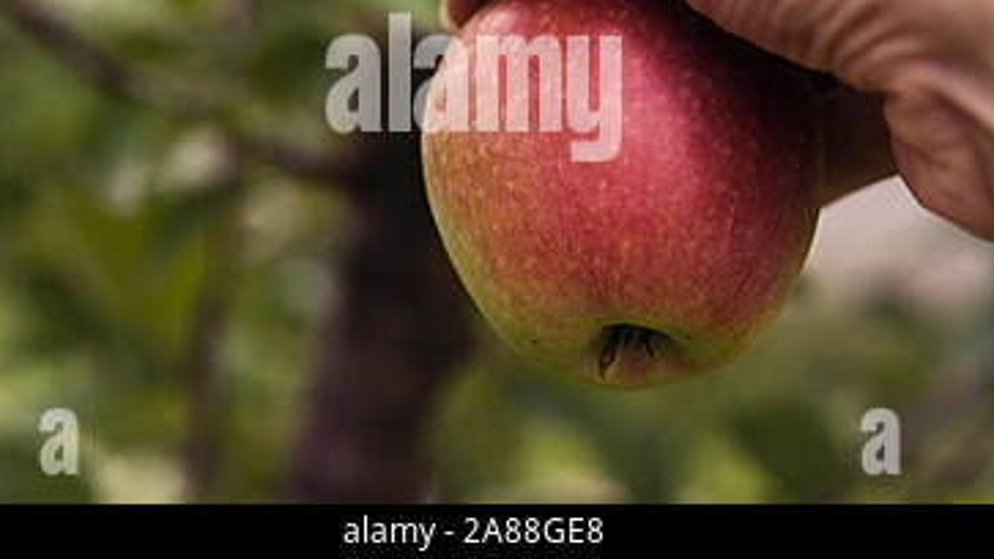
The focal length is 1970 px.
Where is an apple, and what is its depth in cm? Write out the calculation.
Location: (631, 209)
Edge pixels: (488, 6), (746, 346)
Apparent size = sqrt((746 - 488)^2 + (346 - 6)^2) = 427 px
Physical size: about 7.9 cm
Distance from the camera = focal length * physical size / apparent size = 1970 * 7.9 / 427 = 36.4 cm
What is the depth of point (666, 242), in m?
0.360
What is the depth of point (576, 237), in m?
0.360
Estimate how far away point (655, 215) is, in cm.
36.0
